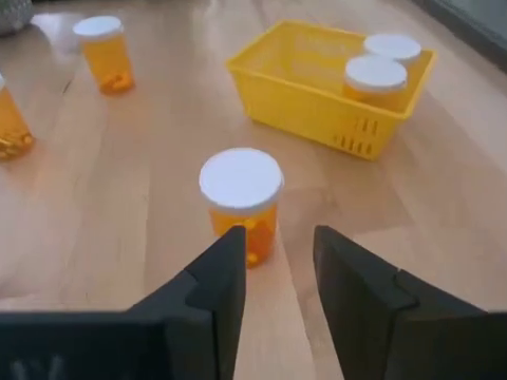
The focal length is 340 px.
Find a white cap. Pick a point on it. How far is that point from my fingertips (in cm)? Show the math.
Where the fingertips would meet: pixel (282, 246), depth: about 10.9 cm
White cap: pixel (241, 173), depth: about 18.1 cm
Forward = object depth - fingertip depth = 18.1 - 10.9 = 7.2 cm
Right of the fingertips: about -1.5 cm
Down from the fingertips: about -2.7 cm
Straight-line distance = sqrt(forward^2 + right^2 + down^2) = sqrt(7.2^2 + (-1.5)^2 + (-2.7)^2) = 7.8 cm
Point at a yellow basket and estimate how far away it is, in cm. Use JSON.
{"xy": [287, 70], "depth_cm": 36.6}
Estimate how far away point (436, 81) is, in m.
0.363
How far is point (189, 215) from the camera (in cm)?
24.6
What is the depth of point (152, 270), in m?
0.217
